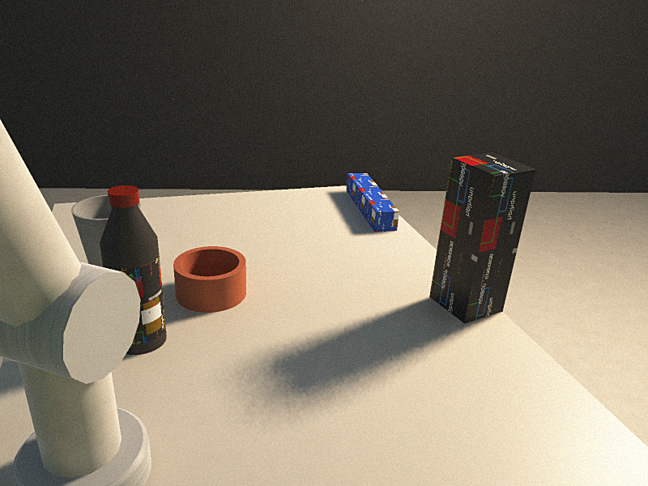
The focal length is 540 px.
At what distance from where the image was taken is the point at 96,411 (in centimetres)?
40.8

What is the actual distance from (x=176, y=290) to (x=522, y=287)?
230.6 centimetres

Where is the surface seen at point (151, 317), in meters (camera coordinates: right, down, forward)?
(-0.191, 0.083, 0.600)

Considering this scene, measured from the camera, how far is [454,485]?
1.555 feet

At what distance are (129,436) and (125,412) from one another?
0.100ft

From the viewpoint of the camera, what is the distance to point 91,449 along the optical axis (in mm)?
416

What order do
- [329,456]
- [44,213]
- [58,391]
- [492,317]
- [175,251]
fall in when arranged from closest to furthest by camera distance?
[44,213]
[58,391]
[329,456]
[492,317]
[175,251]

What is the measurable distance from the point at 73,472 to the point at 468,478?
12.96 inches

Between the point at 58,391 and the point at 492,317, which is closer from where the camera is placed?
the point at 58,391

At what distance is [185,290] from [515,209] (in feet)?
1.375

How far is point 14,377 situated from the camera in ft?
1.864

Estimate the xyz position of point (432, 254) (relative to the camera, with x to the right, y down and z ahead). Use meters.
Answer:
(0.174, 0.019, 0.874)

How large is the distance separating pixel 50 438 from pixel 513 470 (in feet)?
1.281

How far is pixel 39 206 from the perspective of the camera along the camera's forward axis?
12.62 inches

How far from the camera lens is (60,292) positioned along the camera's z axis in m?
0.348

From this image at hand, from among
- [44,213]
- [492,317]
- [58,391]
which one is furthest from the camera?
[492,317]

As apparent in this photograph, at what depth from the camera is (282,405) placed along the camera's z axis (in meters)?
0.551

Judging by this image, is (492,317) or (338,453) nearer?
(338,453)

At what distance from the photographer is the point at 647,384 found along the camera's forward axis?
2068mm

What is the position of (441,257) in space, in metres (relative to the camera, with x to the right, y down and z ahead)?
(0.156, 0.019, 0.716)

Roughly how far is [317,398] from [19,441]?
27.9 centimetres

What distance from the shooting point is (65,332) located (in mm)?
340

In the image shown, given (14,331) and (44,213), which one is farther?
(14,331)
